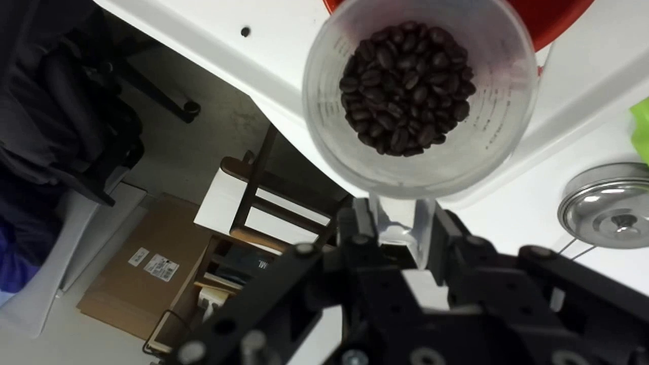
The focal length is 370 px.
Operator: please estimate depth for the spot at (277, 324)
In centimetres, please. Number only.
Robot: 9.7
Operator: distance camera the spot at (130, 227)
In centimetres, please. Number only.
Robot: 195.5
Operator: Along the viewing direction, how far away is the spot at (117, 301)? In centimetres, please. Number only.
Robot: 172.7
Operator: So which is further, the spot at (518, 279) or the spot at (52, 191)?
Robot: spot at (52, 191)
